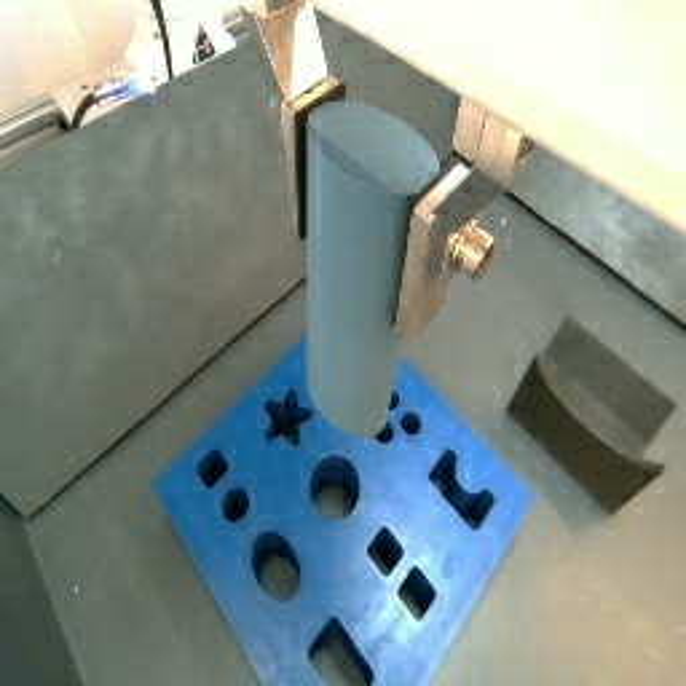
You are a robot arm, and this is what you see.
Need to know the nearer one: pixel column 113, row 301 or the blue holed block seen at column 486, row 539.
[A] pixel column 113, row 301 [B] the blue holed block seen at column 486, row 539
Answer: B
If I'm looking through this camera, how far away is pixel column 22, row 625?
[A] 0.165 m [B] 1.087 m [C] 0.309 m [D] 0.580 m
Answer: C
Pixel column 459, row 577 vs pixel column 65, row 550: is the first one nearer the camera?
[A] Yes [B] No
Answer: A
I'd like the distance from the camera to pixel column 379, row 355.
[A] 0.397 m [B] 0.104 m [C] 0.254 m [D] 0.163 m
Answer: D
